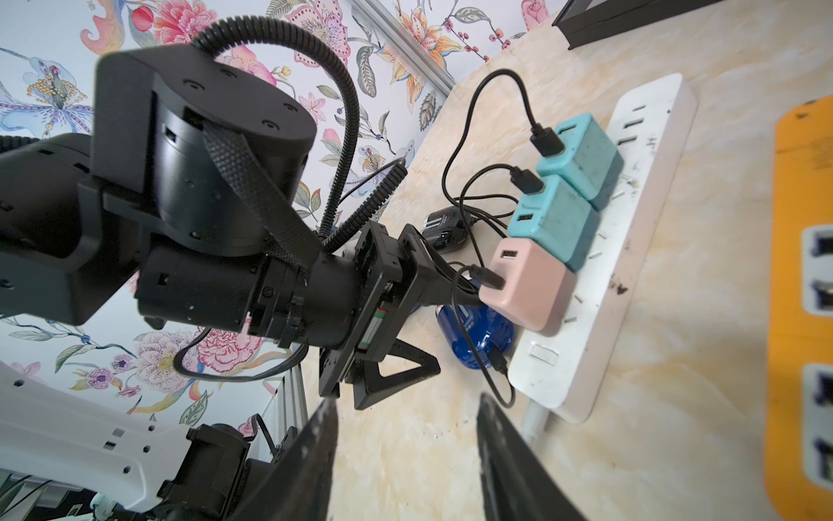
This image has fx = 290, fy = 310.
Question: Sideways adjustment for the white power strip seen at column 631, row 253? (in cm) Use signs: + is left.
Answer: -13.4

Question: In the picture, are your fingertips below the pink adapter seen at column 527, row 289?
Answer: Yep.

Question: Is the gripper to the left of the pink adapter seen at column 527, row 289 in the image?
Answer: Yep.

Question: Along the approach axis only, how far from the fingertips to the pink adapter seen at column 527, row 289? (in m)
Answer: 0.074

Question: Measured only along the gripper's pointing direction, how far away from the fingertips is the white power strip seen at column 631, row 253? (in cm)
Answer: 9.4

